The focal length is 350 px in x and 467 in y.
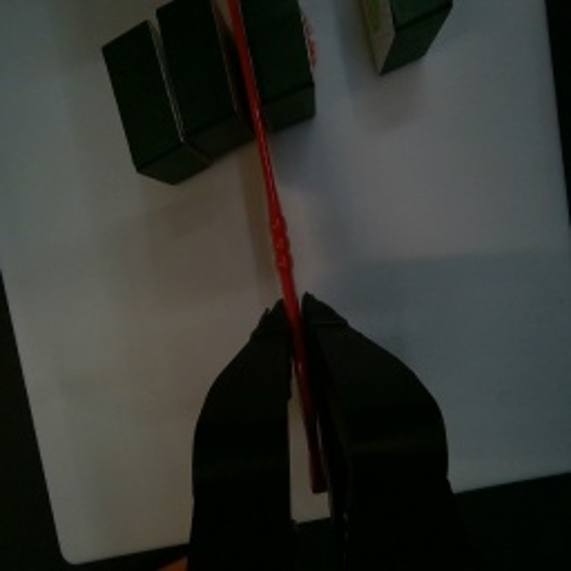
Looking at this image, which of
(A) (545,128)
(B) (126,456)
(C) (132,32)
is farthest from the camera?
(B) (126,456)

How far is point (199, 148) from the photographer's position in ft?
0.459

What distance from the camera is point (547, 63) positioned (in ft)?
0.488

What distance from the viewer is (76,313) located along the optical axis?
0.174m

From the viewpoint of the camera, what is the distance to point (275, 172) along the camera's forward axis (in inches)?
6.28

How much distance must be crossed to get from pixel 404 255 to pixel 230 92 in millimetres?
92

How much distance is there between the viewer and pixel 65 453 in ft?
0.596

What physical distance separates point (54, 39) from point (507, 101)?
206 millimetres

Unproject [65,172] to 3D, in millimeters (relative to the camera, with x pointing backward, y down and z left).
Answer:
(-167, -41, 107)

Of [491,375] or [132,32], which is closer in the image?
[132,32]

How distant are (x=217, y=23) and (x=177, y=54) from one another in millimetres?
16

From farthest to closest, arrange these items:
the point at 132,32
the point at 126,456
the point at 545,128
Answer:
the point at 126,456, the point at 545,128, the point at 132,32

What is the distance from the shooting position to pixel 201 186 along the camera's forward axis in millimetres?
164

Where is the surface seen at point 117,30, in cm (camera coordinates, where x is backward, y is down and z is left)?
(-15.8, -8.8, 7.8)

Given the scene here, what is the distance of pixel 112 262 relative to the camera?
0.557ft

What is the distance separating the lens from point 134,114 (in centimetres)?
12.6

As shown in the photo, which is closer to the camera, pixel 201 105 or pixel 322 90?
pixel 201 105

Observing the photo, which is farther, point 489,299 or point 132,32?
point 489,299

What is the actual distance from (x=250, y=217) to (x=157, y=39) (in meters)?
0.065

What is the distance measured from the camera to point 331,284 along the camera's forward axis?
0.164 meters

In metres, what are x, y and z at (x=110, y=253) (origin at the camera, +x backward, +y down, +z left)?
(-0.170, -0.012, 0.087)

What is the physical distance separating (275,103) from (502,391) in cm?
14.2

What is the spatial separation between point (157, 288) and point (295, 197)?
7.5cm
